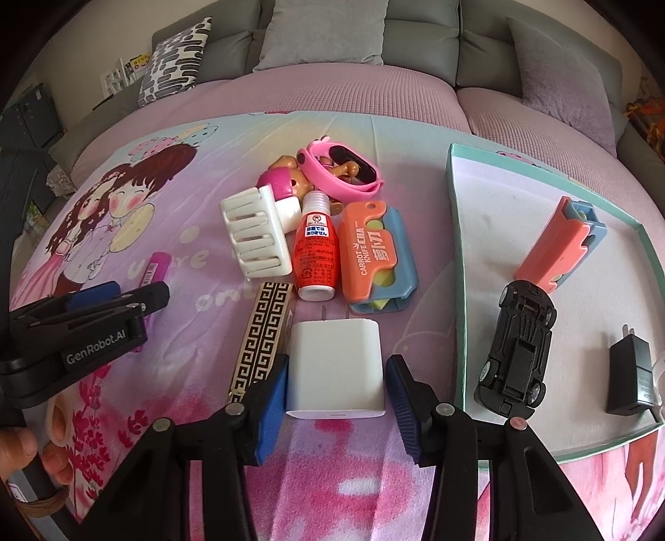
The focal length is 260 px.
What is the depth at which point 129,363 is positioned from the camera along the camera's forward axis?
0.418 ft

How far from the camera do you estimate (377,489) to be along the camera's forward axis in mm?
92

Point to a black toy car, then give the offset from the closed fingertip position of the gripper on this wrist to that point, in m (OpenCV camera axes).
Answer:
(518,349), offset (0.083, -0.011, -0.034)

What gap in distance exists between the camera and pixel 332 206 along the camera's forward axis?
0.173m

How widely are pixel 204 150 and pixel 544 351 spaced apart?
1.238 feet

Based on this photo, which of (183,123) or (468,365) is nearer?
(468,365)

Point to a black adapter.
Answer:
(631, 371)

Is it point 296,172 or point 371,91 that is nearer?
point 296,172

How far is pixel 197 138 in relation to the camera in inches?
10.90

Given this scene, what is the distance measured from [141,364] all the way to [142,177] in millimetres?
267

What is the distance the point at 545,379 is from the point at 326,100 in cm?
45.9

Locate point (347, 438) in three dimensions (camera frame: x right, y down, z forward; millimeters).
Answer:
(5, 68, 107)

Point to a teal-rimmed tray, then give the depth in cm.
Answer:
(461,264), 12.2 cm

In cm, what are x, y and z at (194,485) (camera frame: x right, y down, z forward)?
(-7.5, 10.1, 9.1)

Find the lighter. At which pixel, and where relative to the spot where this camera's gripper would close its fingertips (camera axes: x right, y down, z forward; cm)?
(154, 266), offset (-14.6, -5.9, 3.7)

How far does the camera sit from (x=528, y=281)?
11.4cm

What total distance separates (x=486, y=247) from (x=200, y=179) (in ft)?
0.870

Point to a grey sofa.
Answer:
(328,33)

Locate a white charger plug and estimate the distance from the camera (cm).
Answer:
(336, 368), 10.1 cm

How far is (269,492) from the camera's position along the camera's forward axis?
92mm

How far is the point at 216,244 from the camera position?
0.571 feet

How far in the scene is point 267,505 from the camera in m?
0.088

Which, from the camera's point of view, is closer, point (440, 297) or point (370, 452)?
point (370, 452)
